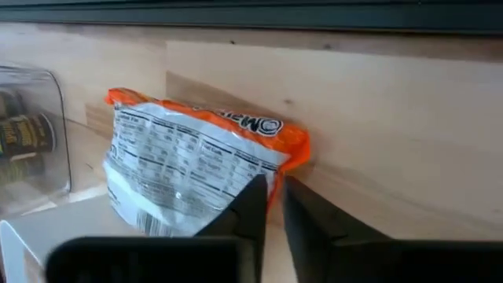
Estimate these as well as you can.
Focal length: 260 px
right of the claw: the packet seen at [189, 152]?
No.
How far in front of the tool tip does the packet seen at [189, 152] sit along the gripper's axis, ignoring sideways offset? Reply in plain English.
About 0.028 m, forward only.
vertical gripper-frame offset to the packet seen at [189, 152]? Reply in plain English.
I'd say 0.004 m up.
